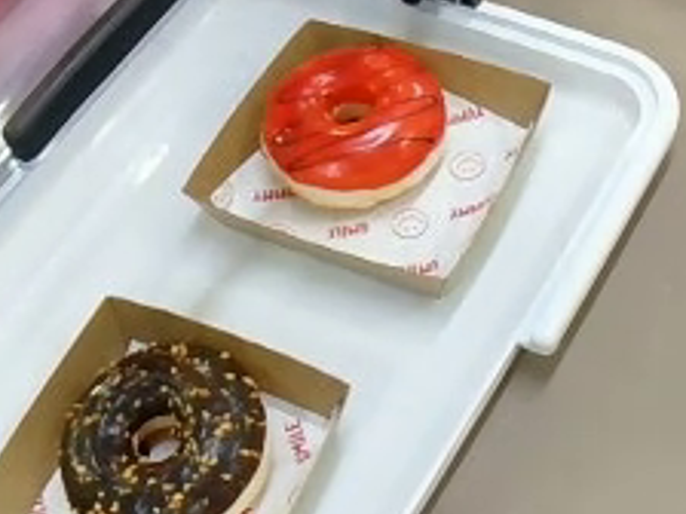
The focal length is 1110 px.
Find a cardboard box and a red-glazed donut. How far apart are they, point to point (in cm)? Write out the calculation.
Cardboard box: at (503, 93), depth ≈ 54.8 cm
Red-glazed donut: at (353, 123), depth ≈ 53.5 cm
Difference in the image plane ≈ 7.8 cm
Depth difference = 54.8 − 53.5 = 1.3 cm
Total distance = √(difference in the image plane² + depth difference²) = √(7.8² + 1.3²) = 7.9 cm
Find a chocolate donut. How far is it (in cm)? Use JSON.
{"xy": [163, 451], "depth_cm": 45.9}
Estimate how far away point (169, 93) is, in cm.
60.3
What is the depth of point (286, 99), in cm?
54.1
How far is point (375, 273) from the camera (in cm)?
51.1
